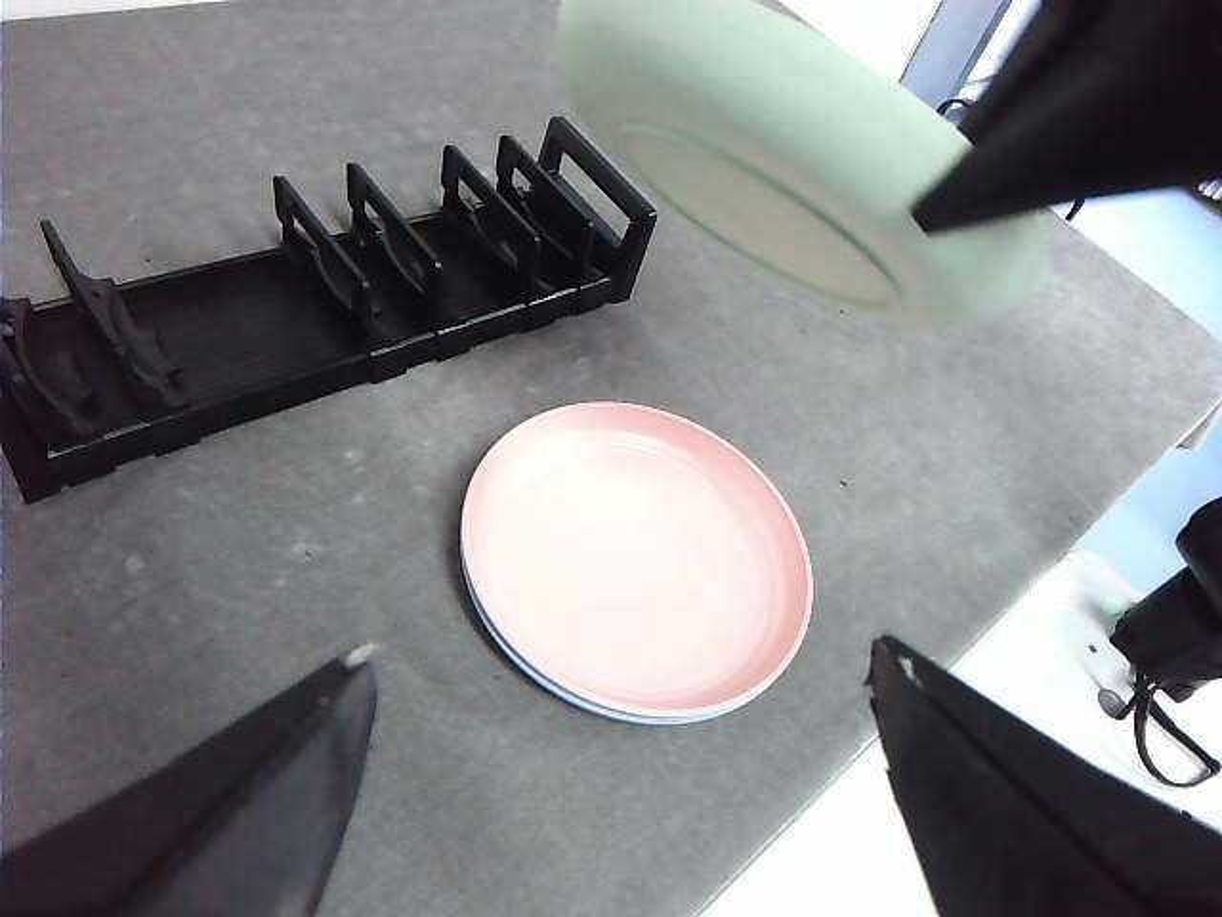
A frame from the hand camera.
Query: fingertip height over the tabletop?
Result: 30.8cm.
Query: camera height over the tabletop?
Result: 41.8cm.
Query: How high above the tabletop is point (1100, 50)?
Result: 36.8cm.
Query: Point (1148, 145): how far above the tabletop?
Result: 36.0cm.
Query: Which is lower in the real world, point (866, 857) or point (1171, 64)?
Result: Point (866, 857).
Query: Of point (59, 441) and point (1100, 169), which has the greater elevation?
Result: Point (1100, 169).
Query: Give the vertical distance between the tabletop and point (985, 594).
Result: 0.0cm.
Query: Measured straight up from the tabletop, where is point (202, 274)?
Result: 1.6cm.
